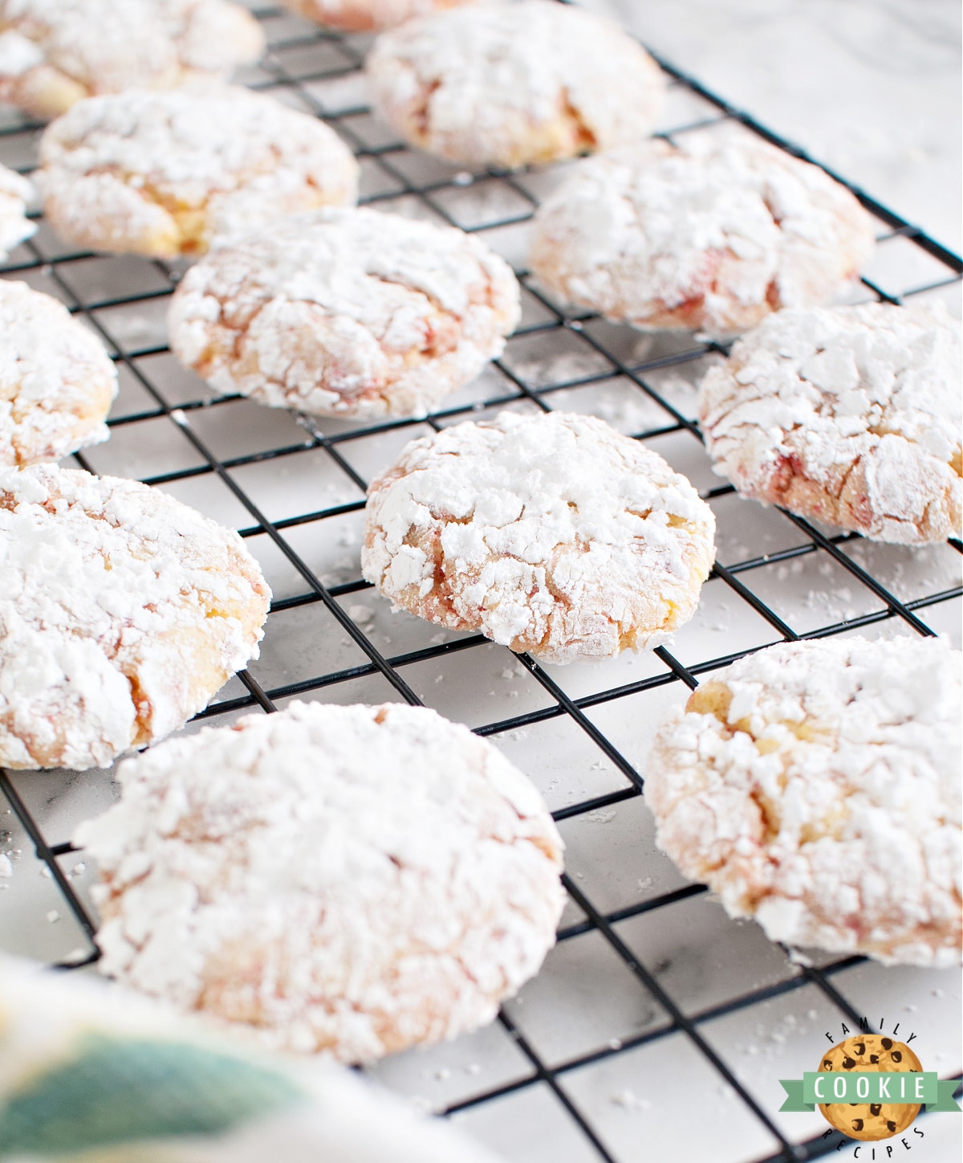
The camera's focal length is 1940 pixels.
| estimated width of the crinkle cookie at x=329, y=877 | 6 cm |
